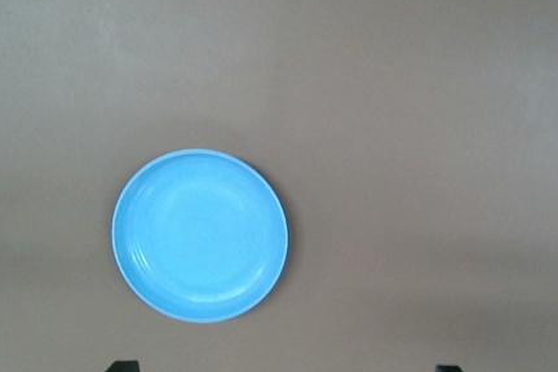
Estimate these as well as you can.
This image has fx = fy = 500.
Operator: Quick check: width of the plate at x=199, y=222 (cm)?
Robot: Around 19.8 centimetres
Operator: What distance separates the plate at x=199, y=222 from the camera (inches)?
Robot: Around 22.6 inches
